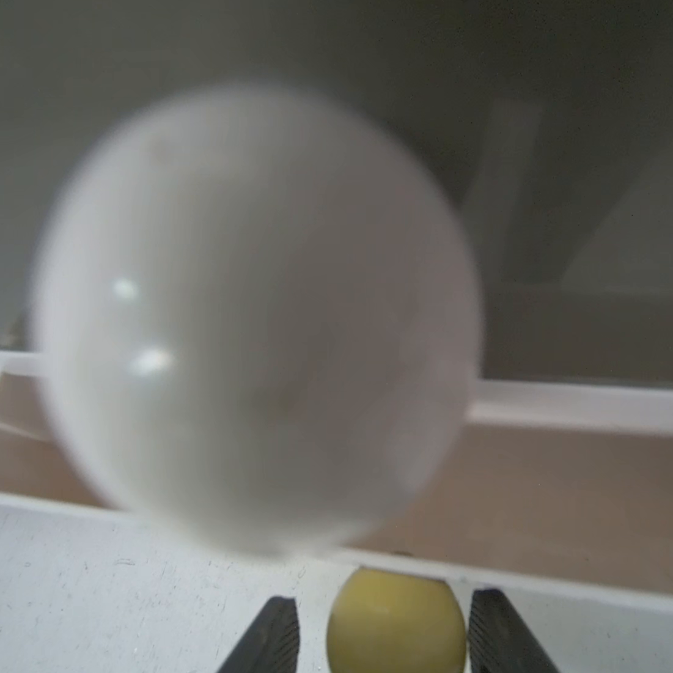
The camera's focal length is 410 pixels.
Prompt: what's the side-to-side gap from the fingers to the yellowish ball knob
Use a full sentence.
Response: The lateral move that lines the hand up with the yellowish ball knob is 0.003 m to the right.

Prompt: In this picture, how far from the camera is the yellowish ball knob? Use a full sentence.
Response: The distance between the lens and the yellowish ball knob is 0.081 m.

